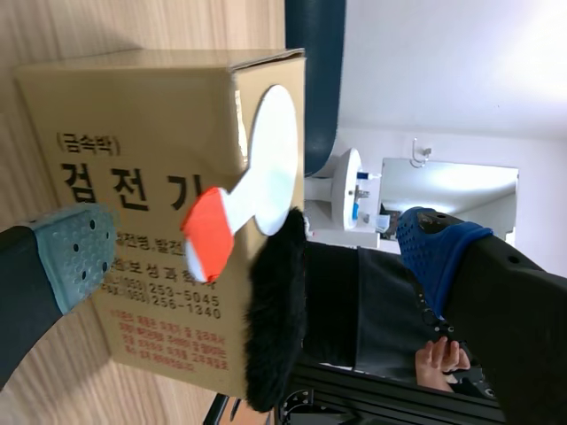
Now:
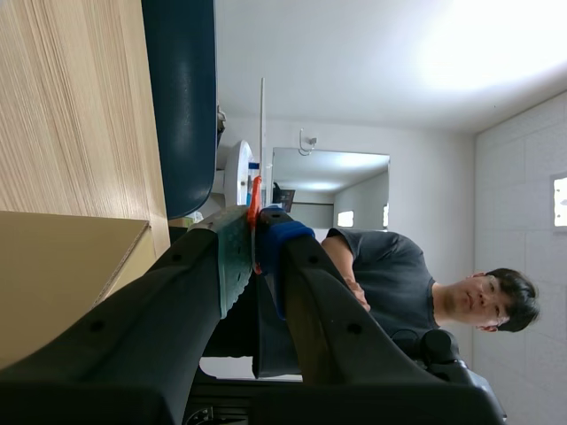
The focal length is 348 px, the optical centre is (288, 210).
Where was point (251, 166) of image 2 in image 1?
[359, 175]
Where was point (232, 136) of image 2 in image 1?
[341, 146]
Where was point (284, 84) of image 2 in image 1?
[400, 90]
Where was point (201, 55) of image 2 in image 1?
[332, 11]
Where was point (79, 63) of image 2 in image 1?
out of view
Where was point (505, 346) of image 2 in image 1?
out of view
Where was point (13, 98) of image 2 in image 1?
out of view
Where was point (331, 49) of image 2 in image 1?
[455, 47]
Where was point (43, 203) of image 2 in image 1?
hidden
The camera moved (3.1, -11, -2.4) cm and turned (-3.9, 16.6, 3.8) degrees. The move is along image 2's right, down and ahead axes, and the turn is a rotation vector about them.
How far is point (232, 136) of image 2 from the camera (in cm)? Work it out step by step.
Same point in image 1: (341, 146)
Lens distortion: small
Corrected for the turn = (341, 146) rotated by (3.9, -16.6, -3.8) degrees = (234, 121)
Shift in y = 121 - 136 = -15 px
Pixels from centre = 121 - 210 = -89 px
Depth = (focal length × move down - pixels from centre × move ahead) / shift = (348 × (-11) - (-89) × (-2.4)) / (-15) = (-3828 - 213.6) / (-15) = -4041.6 / (-15) = 269.4 cm
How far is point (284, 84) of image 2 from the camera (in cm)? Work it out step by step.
Same point in image 1: (400, 90)
Lens distortion: small
Corrected for the turn = (400, 90) rotated by (3.9, -16.6, -3.8) degrees = (288, 65)
Shift in y = 65 - 84 = -19 px
Pixels from centre = 65 - 210 = -145 px
Depth = (focal length × move down - pixels from centre × move ahead) / shift = (348 × (-11) - (-145) × (-2.4)) / (-19) = (-3828 - 348) / (-19) = -4176 / (-19) = 219.8 cm
